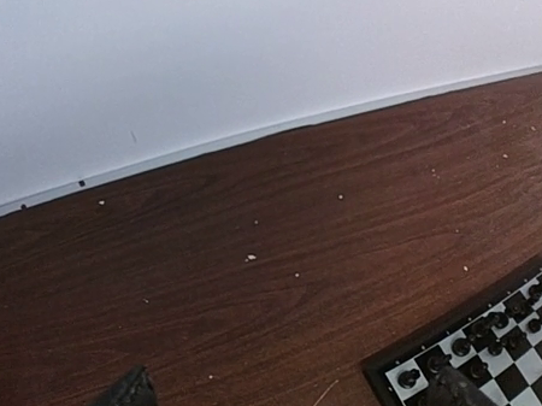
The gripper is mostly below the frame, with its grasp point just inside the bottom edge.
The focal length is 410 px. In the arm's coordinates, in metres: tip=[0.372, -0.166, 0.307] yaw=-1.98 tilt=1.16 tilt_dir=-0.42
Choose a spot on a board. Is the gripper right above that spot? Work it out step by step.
Board: pixel (512, 377)
Spot straight below the gripper: below the image
Offset right in the image ~ 0.231 m
Offset up in the image ~ 0.059 m
Image right, in the arm's axes = (cos(yaw), sin(yaw)) = (cos(-1.98), sin(-1.98)) = (-0.398, -0.917)
Image up, in the arm's axes = (-sin(yaw), cos(yaw)) = (0.917, -0.398)
Move = offset right * image right + offset up * image up = 0.231 * (-0.398, -0.917) + 0.059 * (0.917, -0.398) = (-0.038, -0.235) m
Target = tip + move = (0.372, -0.166) + (-0.038, -0.235) = (0.334, -0.401) m
Length of the move = sqrt((-0.038)**2 + (-0.235)**2) = 0.238 m
Lined up (within 0.02 m)? 0.238 >= 0.02, so no
